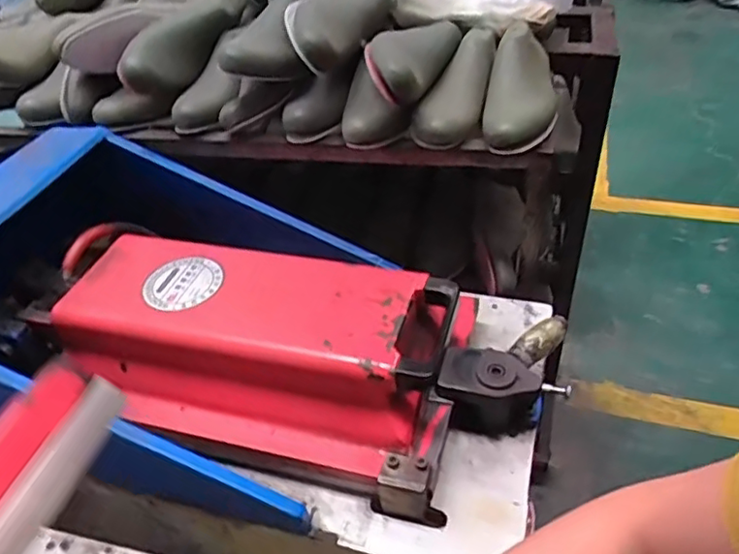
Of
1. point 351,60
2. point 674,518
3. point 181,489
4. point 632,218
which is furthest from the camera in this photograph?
point 632,218

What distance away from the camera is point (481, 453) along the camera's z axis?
68.2cm

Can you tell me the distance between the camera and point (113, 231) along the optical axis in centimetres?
86.2

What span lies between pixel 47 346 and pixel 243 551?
0.348m

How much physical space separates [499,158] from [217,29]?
19.10 inches

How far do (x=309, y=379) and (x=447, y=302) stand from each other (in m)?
0.184

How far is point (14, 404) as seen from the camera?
26.1 centimetres

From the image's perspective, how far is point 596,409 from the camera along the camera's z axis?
5.761 feet

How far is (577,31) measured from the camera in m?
1.138

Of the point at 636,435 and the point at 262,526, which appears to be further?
the point at 636,435

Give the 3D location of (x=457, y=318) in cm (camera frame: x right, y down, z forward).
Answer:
(11.1, 5.2, 77.8)

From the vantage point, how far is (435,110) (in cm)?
79.0

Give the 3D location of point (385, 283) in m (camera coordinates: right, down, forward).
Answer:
(0.019, 0.007, 0.712)

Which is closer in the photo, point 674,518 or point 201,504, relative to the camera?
point 674,518

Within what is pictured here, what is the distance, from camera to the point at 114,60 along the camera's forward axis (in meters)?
0.870

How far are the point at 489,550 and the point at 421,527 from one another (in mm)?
70

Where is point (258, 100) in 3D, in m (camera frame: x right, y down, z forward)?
(-0.156, -0.248, 0.859)

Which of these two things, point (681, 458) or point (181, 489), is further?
point (681, 458)

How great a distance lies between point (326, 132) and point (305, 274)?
229 millimetres

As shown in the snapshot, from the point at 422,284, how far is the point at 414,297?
0.86 inches

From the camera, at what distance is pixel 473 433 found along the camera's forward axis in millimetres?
699

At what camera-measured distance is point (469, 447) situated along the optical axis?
2.254ft

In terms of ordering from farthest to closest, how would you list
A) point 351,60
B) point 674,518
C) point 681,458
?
point 681,458 > point 351,60 > point 674,518
